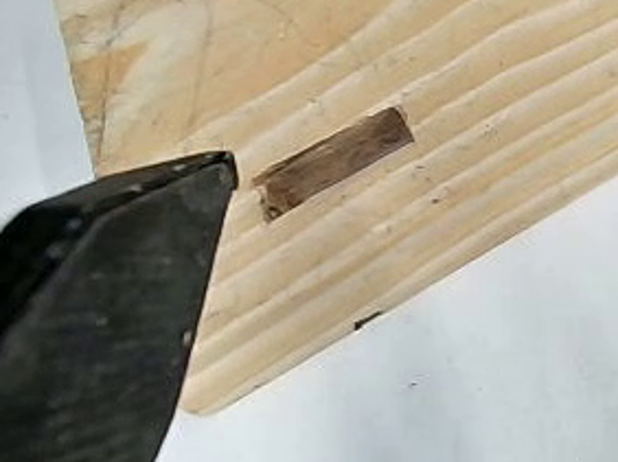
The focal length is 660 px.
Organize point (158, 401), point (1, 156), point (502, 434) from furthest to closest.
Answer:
point (1, 156), point (502, 434), point (158, 401)

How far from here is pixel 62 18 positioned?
21.4cm

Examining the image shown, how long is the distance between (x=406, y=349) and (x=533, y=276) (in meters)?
0.034

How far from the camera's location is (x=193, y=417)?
0.167 meters

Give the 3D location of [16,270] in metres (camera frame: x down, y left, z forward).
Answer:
(0.003, 0.026, 0.070)

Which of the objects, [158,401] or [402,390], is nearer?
[158,401]

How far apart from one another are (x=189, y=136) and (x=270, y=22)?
0.128 feet

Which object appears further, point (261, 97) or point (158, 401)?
point (261, 97)

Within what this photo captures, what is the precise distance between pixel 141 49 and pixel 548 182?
0.119m

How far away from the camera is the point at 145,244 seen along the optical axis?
8.3 centimetres

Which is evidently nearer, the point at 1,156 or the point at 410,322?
the point at 410,322

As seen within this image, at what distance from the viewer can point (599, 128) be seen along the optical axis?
0.145 metres

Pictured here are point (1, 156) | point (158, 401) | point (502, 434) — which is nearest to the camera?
point (158, 401)

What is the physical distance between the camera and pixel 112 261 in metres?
0.076

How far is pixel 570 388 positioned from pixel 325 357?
56 mm

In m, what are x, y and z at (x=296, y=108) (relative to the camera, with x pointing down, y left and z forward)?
(-0.031, 0.003, 0.167)

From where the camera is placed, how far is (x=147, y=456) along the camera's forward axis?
0.086m

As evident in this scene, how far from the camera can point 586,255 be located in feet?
0.487

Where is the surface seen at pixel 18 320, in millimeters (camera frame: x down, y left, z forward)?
(7, 24, 65)

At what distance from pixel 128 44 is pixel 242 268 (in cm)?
8.3

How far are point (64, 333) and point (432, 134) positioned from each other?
0.101 metres

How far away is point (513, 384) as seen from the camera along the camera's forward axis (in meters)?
0.143

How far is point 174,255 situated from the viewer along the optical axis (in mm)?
89
